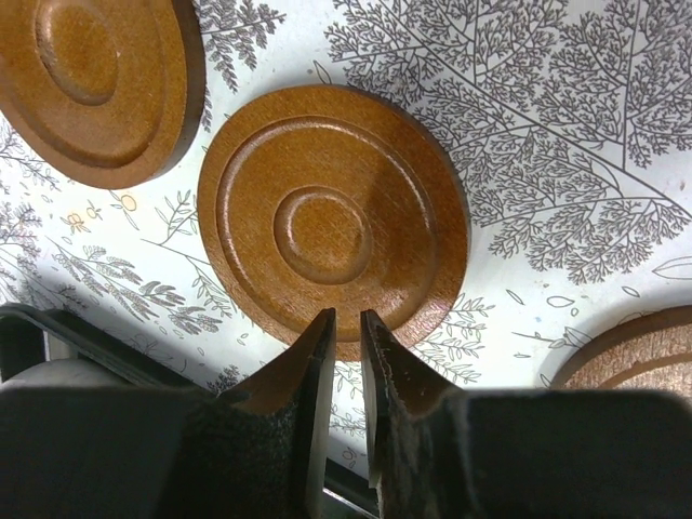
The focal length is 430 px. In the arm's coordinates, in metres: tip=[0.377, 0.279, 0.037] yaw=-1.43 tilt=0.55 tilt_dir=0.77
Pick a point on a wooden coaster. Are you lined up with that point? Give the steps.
Wooden coaster: pixel (644, 354)
Going straight down, the gripper lands at: (363, 294)
Offset right in the image: about 0.099 m
Offset up in the image: about -0.009 m
Image right, in the arm's axes = (cos(yaw), sin(yaw)) = (cos(-1.43), sin(-1.43)) = (0.140, -0.990)
Image up, in the arm's axes = (-sin(yaw), cos(yaw)) = (0.990, 0.140)
Move = offset right * image right + offset up * image up = 0.099 * (0.140, -0.990) + (-0.009) * (0.990, 0.140) = (0.005, -0.099) m
Goal = tip + move = (0.377, 0.279) + (0.005, -0.099) = (0.382, 0.180) m
Length of the move = sqrt(0.005^2 + (-0.099)^2) = 0.099 m
Lined up (within 0.02 m)? 0.099 >= 0.02, so no
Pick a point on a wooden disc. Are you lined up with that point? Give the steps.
Wooden disc: pixel (330, 195)
Going straight down, the gripper lands at: (363, 294)
Offset right in the image: about -0.014 m
Offset up in the image: about 0.036 m
Image right, in the arm's axes = (cos(yaw), sin(yaw)) = (cos(-1.43), sin(-1.43)) = (0.140, -0.990)
Image up, in the arm's axes = (-sin(yaw), cos(yaw)) = (0.990, 0.140)
Move = offset right * image right + offset up * image up = -0.014 * (0.140, -0.990) + 0.036 * (0.990, 0.140) = (0.034, 0.019) m
Goal = tip + move = (0.377, 0.279) + (0.034, 0.019) = (0.411, 0.298) m
Length of the move = sqrt(0.034^2 + 0.019^2) = 0.039 m
Lined up (within 0.02 m)? 0.039 >= 0.02, so no
